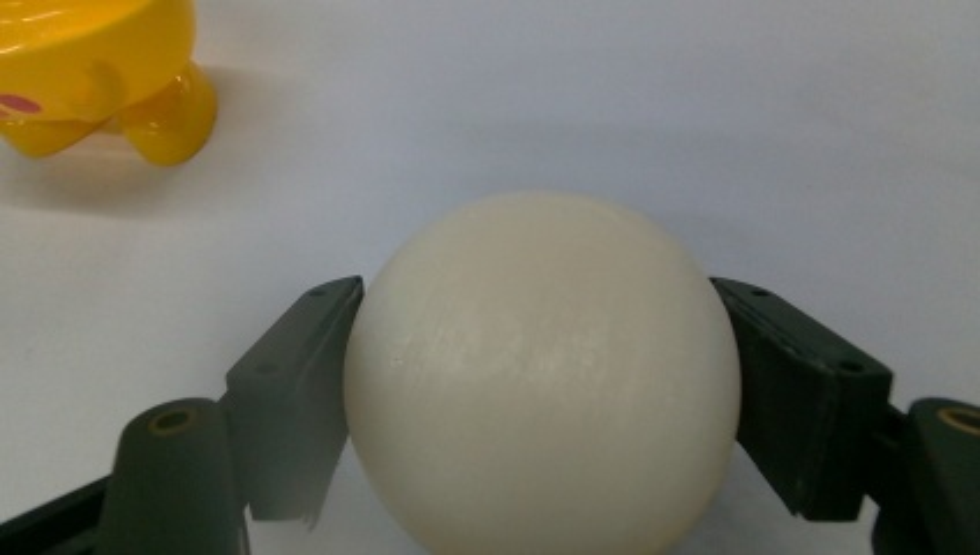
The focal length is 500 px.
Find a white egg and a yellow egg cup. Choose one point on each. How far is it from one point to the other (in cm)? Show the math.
White egg: pixel (542, 394), depth ≈ 7.0 cm
Yellow egg cup: pixel (95, 65), depth ≈ 14.7 cm
Difference across the image ≈ 14.6 cm
Depth difference = 14.7 − 7.0 = 7.7 cm
Total distance = √(difference across the image² + depth difference²) = √(14.6² + 7.7²) = 16.5 cm
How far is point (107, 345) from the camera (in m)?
0.161
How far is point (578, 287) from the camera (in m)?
0.075
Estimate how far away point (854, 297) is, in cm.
13.9
